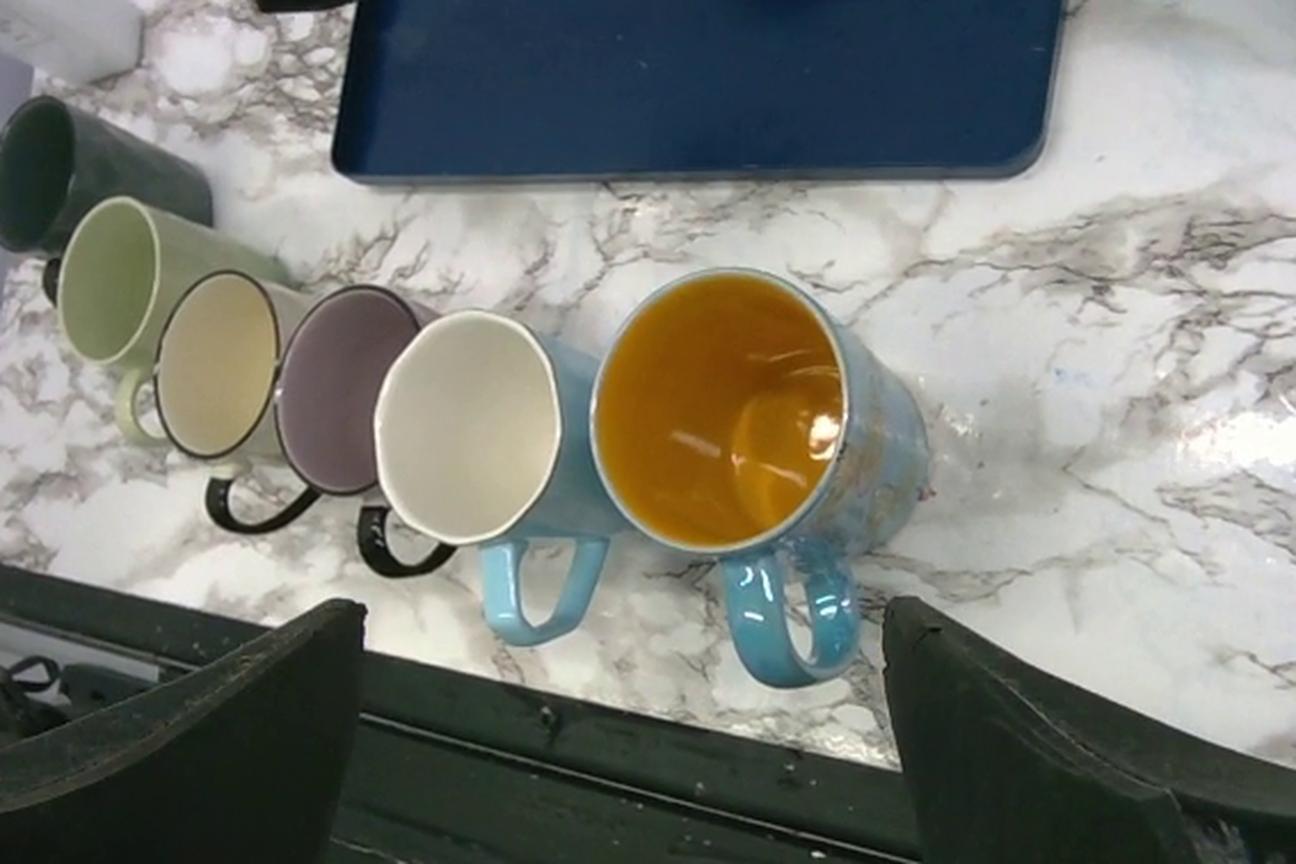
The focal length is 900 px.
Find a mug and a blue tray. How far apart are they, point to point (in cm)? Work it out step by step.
Mug: pixel (481, 421), depth ≈ 34.3 cm
Blue tray: pixel (552, 65), depth ≈ 44.6 cm
Offset across the image ≈ 18.9 cm
Depth offset = 44.6 − 34.3 = 10.3 cm
Total distance = √(offset across the image² + depth offset²) = √(18.9² + 10.3²) = 21.5 cm
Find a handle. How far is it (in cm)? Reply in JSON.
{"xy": [501, 558], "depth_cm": 31.4}
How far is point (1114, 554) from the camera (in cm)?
31.6
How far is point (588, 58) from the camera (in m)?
0.44
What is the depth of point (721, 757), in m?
0.38
